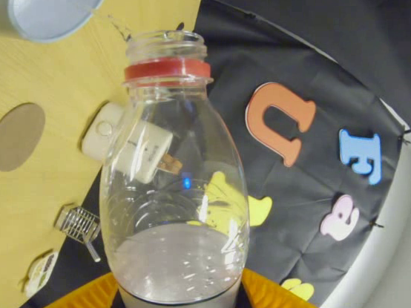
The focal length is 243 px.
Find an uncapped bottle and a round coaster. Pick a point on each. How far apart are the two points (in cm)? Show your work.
Uncapped bottle: pixel (174, 196), depth ≈ 8.3 cm
Round coaster: pixel (16, 136), depth ≈ 25.4 cm
Offset across the image ≈ 21.5 cm
Depth offset = 25.4 - 8.3 = 17.1 cm
Straight-line distance = sqrt(offset across the image^2 + depth offset^2) = sqrt(21.5^2 + 17.1^2) = 27.5 cm
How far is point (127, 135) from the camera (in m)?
0.086
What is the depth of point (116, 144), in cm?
9.0
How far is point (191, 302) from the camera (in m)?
0.088
